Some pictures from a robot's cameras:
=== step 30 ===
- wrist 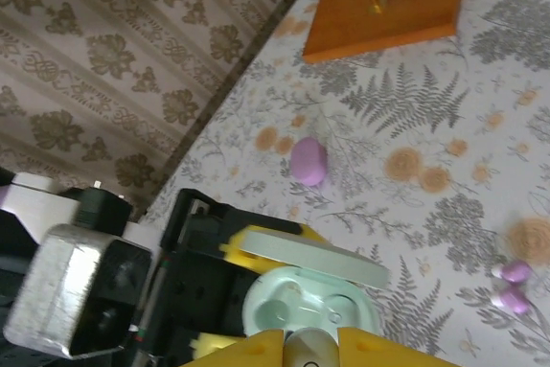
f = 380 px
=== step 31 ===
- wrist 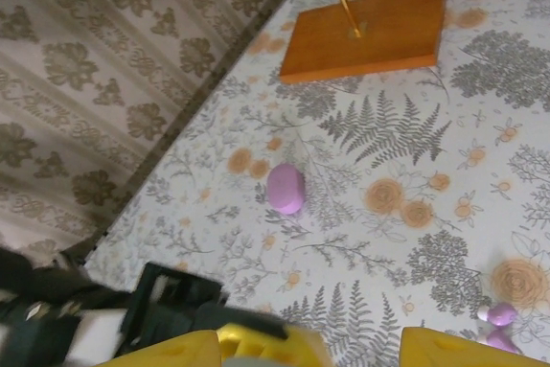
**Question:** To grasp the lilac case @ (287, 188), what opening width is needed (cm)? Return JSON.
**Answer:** {"estimate_cm": 4.5}

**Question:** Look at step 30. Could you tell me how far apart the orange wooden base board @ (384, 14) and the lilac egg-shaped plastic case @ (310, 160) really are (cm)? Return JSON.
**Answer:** {"estimate_cm": 22.1}

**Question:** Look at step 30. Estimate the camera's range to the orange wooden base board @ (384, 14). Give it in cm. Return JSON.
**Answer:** {"estimate_cm": 48.3}

